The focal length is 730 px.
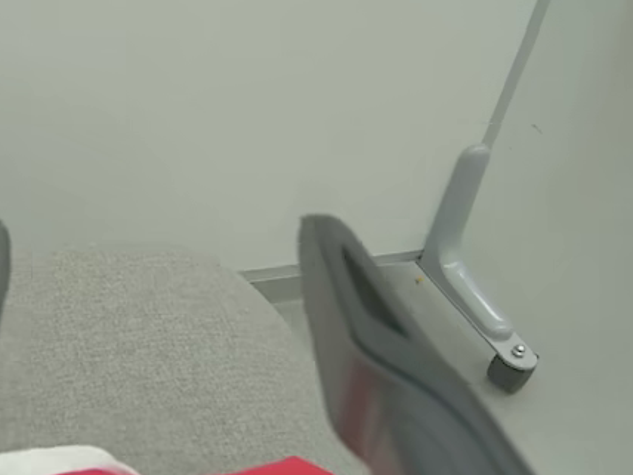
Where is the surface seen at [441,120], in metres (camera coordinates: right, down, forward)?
(0.143, -0.140, 0.925)

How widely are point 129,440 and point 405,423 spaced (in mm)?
273

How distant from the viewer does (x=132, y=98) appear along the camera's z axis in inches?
27.61

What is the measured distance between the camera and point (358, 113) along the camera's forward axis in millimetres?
853

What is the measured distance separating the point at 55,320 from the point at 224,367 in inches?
3.70

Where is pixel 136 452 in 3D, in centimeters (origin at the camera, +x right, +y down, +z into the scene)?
(-7.9, 9.6, 32.5)

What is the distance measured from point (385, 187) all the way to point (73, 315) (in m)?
0.605

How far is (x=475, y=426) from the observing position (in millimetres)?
80

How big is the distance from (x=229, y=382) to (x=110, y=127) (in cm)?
40.7

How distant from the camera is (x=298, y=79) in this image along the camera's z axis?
783mm

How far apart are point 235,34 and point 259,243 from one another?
27.8 cm

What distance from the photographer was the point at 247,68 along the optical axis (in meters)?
0.745

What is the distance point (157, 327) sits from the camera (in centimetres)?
40.3

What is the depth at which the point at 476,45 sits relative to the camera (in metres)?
0.877

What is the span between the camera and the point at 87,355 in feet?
1.204

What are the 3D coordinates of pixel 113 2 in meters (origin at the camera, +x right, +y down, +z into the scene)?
(-0.180, -0.215, 0.634)

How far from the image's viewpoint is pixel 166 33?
0.678 m
